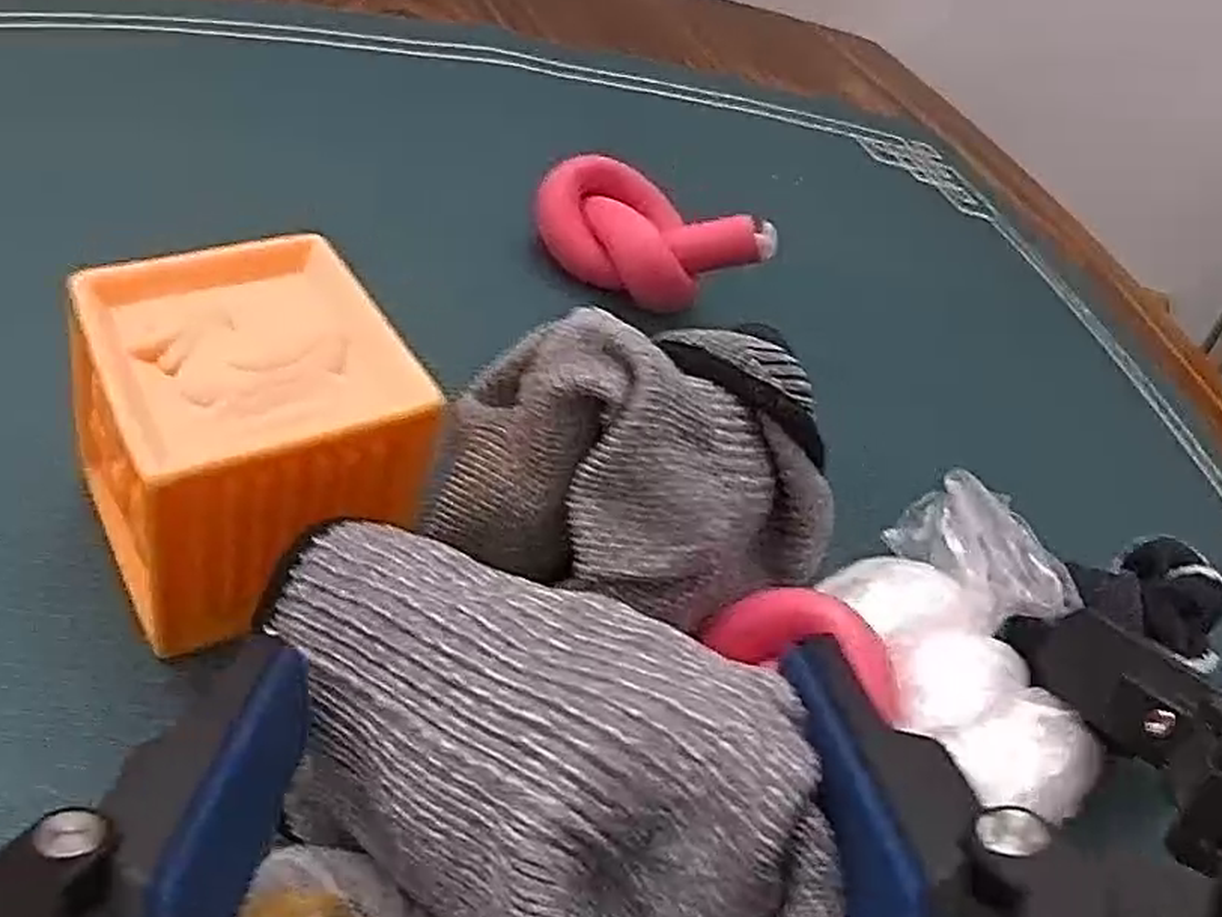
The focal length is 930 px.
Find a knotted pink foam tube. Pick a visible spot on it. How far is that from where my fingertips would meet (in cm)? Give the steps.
Where the fingertips would meet: at (535, 648), depth ≈ 13.1 cm
Knotted pink foam tube: at (641, 246), depth ≈ 27.7 cm
Forward = object depth − fingertip depth = 27.7 − 13.1 = 14.6 cm
Right of the fingertips ≈ 3.2 cm
Down from the fingertips ≈ -8.3 cm
Straight-line distance = √(forward² + right² + down²) = √(14.6² + 3.2² + (-8.3)²) = 17.1 cm
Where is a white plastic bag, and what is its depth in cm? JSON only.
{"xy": [966, 673], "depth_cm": 16.8}
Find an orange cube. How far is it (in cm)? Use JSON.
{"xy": [246, 425], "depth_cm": 14.3}
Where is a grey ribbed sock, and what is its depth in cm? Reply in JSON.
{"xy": [556, 750], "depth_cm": 9.7}
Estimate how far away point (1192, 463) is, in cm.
33.7
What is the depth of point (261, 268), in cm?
17.2
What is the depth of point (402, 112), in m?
0.354
